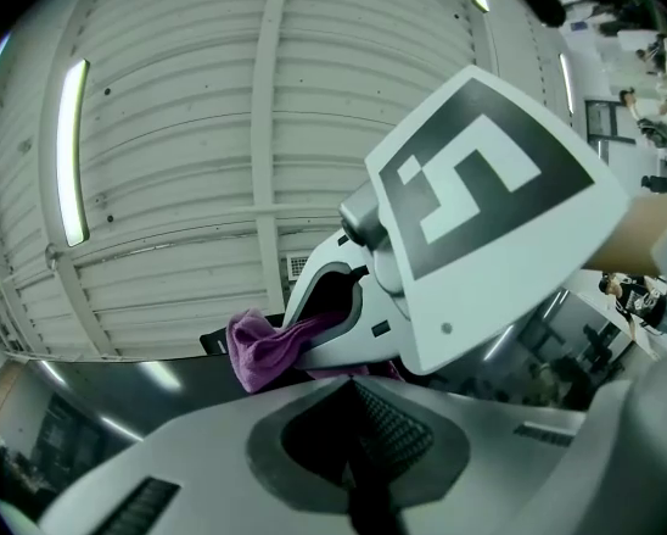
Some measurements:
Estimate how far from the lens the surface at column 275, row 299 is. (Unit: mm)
It's roughly 1173 millimetres from the lens.

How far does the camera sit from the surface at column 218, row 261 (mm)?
About 1210 millimetres.

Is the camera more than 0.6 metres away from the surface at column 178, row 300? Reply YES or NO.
YES.

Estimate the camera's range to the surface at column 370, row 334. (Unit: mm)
110 millimetres from the camera.

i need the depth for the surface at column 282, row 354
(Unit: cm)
Depth: 13.0 centimetres.

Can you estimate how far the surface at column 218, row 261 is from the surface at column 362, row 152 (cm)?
Best guess: 125.5 centimetres.

